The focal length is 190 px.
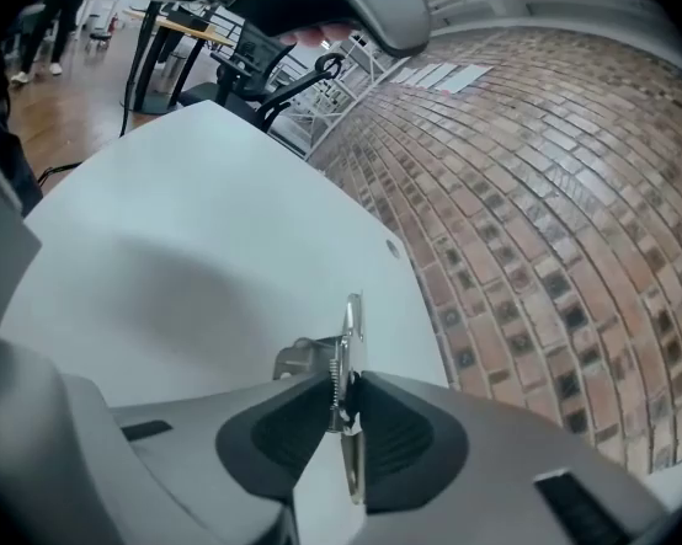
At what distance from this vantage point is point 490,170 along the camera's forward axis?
0.395 meters

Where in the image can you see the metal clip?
(350, 330)

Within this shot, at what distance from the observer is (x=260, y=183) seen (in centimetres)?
22.3

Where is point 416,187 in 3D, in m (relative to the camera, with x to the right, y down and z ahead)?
(0.266, -0.302, 0.590)

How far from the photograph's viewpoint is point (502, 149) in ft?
1.224

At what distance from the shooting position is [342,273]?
0.856 feet

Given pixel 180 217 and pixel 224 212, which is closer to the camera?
pixel 180 217

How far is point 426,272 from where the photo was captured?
0.466 m

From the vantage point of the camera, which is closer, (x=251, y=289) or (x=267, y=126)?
(x=251, y=289)

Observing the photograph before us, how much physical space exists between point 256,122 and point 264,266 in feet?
3.935

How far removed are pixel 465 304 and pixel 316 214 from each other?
366 millimetres

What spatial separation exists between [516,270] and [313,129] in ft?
9.331

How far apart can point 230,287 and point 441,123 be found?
3.062ft

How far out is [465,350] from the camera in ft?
1.076

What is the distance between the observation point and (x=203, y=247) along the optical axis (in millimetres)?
139

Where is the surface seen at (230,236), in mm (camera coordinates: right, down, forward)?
(-107, -35, 163)

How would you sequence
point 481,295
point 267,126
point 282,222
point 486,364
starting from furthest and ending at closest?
point 267,126, point 481,295, point 486,364, point 282,222

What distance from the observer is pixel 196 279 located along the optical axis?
12.5 cm
